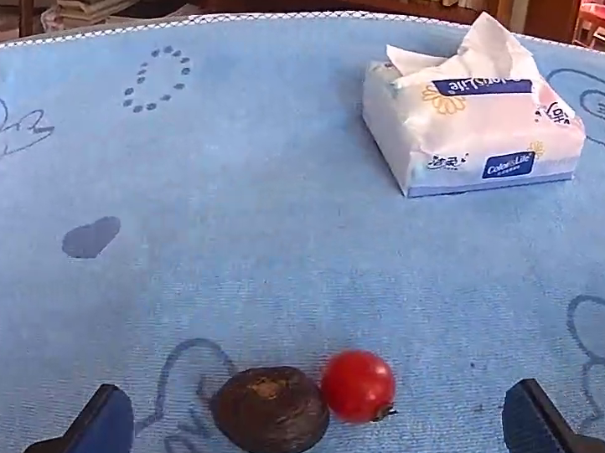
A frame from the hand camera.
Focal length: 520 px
Cutting the photo along a vertical line between the red tomato near <358, 384> and the tissue pack near <469, 133>, which half, left or right, would the tissue pack near <469, 133> end up in? Return JSON. Answer: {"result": "right"}
If this shot were displayed mirrored, like a selfie preview, is the red tomato near <358, 384> on the right or left of the tissue pack near <469, 133>? Return JSON. Answer: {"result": "right"}
Suppose a radar at the camera lens pinged once. Would the echo off the tissue pack near <469, 133> arrive after the echo off the red tomato near <358, 384>? Return JSON. Answer: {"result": "yes"}
